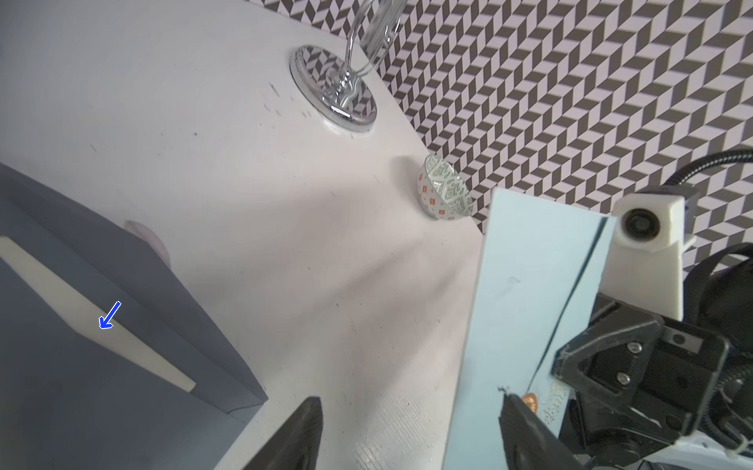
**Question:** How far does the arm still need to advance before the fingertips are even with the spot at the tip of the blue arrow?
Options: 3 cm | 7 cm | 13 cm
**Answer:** 7 cm

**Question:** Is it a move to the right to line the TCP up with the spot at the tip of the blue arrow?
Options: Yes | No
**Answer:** No

